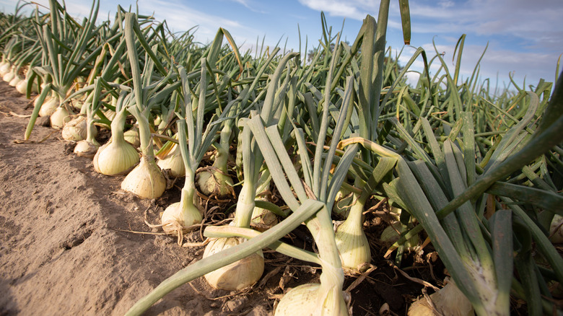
How far does the onion at <234, 269> lie from the point of view of this shot?
0.502 m

Does the onion at <234, 269> measure wider than 0.2 m across? True or false?
false

Is the onion neck at <145, 137> more than 0.055 m wide, edge to edge? True or false?
false

How long do you think the onion bulb at <354, 240> is?
0.104 m

I'm curious how long the onion neck at <145, 137> is.
0.097 m

Say the depth of the onion neck at <145, 137>.
0.729 m

Kindly provide the distance between the onion neck at <145, 137> and the onion at <234, 269>.
0.385 m

